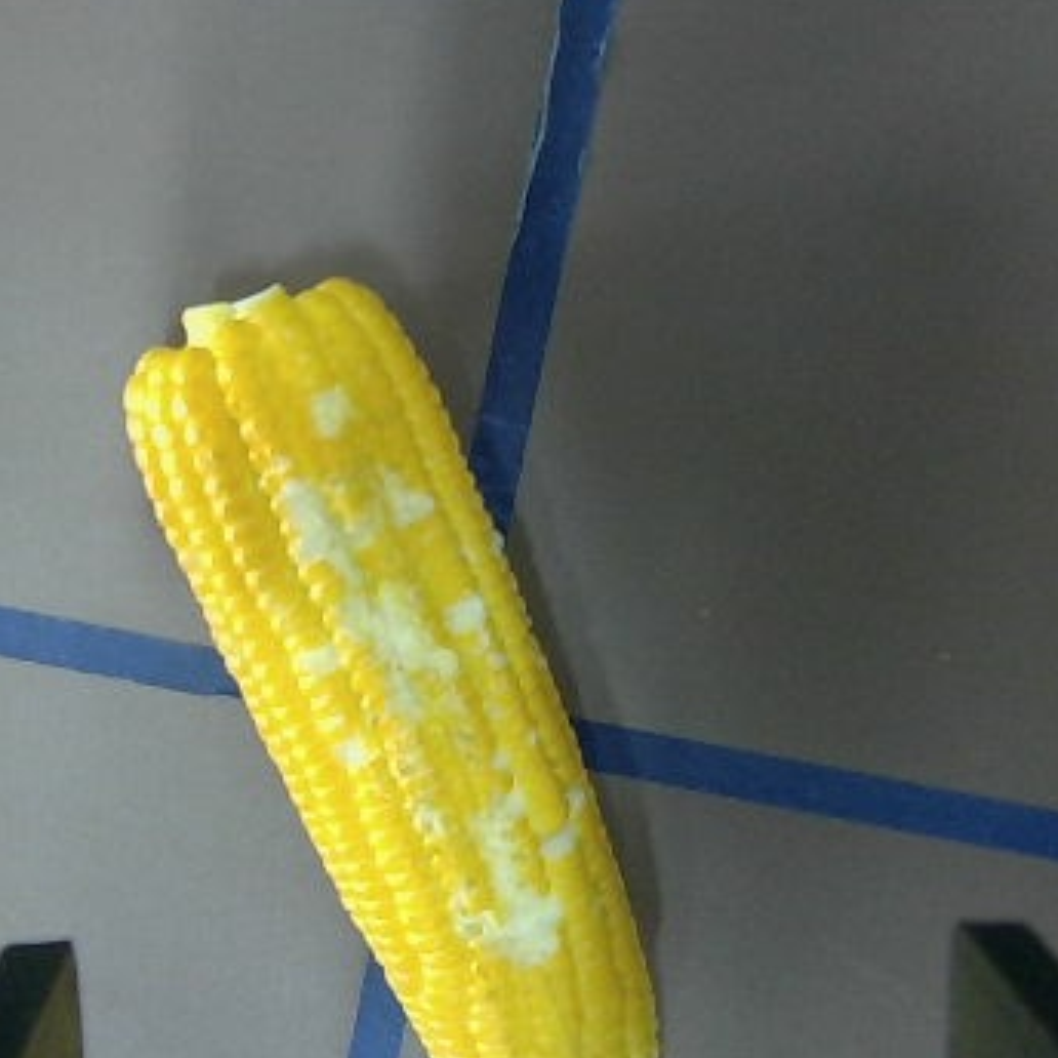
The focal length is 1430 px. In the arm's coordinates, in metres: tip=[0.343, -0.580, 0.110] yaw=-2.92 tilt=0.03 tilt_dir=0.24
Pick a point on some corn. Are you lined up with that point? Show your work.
Corn: pixel (385, 758)
Spot straight below the gripper: (485, 763)
Gap right in the picture ≈ -0.016 m
Gap up in the picture ≈ 0.002 m
Picture right, in the arm's axes = (cos(yaw), sin(yaw)) = (cos(-2.92), sin(-2.92)) = (-0.976, -0.220)
Picture up, in the arm's axes = (-sin(yaw), cos(yaw)) = (0.220, -0.976)
Move = gap right × picture right + gap up × picture up = -0.016 × (-0.976, -0.220) + 0.002 × (0.220, -0.976) = (0.016, 0.002) m
New position = tip + move = (0.343, -0.580) + (0.016, 0.002) = (0.359, -0.578) m
Length of the move = √(0.016² + 0.002²) = 0.016 m
Lined up (within 0.02 m)? 0.016 < 0.02, so yes
